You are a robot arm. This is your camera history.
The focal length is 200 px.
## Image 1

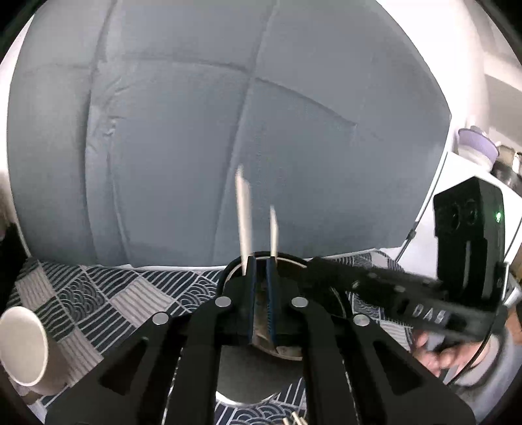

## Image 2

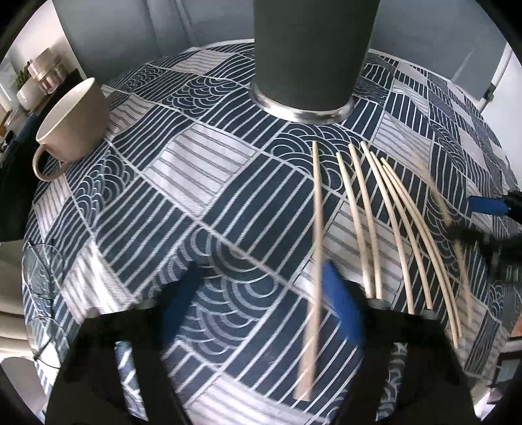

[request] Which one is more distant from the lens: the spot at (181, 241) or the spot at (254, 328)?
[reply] the spot at (181, 241)
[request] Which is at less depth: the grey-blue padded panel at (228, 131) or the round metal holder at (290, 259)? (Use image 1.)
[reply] the round metal holder
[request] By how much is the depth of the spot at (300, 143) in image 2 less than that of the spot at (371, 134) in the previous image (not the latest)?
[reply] 165 mm
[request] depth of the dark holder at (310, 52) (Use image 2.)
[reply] 113 mm
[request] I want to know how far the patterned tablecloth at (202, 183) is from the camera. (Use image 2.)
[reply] 148 mm
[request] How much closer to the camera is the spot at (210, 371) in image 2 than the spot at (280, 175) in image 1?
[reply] 208 mm
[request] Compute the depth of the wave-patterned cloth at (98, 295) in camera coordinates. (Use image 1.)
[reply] 212 mm
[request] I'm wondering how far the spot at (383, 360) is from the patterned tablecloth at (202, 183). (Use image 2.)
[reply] 152 mm
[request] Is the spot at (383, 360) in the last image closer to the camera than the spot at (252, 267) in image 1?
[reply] yes
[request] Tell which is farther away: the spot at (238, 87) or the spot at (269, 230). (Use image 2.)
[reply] the spot at (238, 87)
